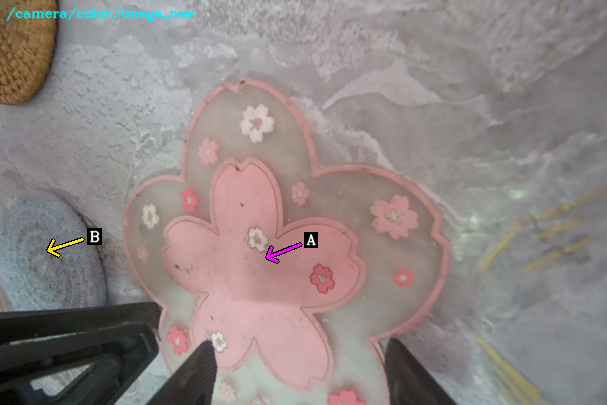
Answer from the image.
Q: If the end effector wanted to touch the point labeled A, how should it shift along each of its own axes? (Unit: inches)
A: 0.5 to the left; 0.9 up; 1.1 forward
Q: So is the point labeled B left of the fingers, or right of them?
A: left
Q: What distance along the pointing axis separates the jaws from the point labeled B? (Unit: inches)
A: 2.8
